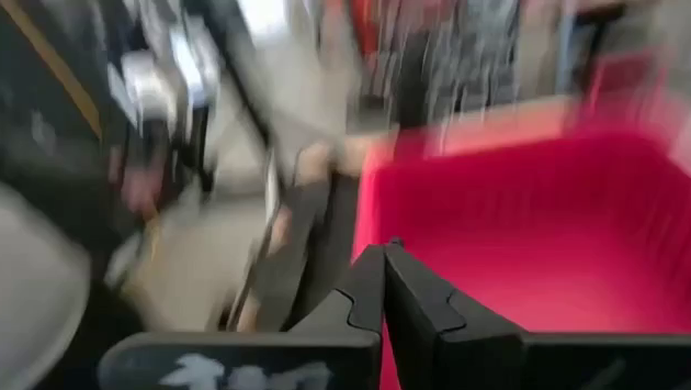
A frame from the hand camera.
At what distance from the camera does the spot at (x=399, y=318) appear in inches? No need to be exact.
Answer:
3
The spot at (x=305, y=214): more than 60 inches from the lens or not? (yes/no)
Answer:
No.
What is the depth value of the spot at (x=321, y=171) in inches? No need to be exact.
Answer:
37
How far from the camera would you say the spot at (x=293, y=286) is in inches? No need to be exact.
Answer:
25
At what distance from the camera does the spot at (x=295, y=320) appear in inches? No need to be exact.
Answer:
24
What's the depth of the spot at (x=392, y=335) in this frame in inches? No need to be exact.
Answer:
4
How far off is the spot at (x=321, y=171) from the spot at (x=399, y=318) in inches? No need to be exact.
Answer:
34
